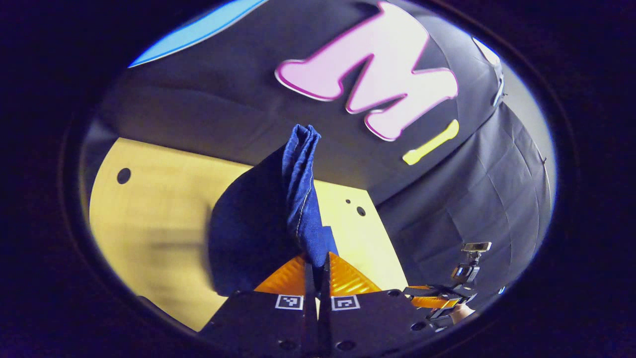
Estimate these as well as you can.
Q: Along the viewing direction, how far away is pixel 437,250? (in cm) Number only.
A: 55.3
Q: How far away from the viewer does pixel 228,81 sit? (in cm) Number only.
A: 15.6
Q: How far does pixel 369,260 lie from the point of view of this shot? (in cm) Number only.
A: 46.8
Q: Between pixel 437,250 and pixel 228,81, how far is it? (in cm) Number only.
A: 98.8
Q: camera to pixel 424,248 distance pls
(in cm) Number only.
A: 60.2
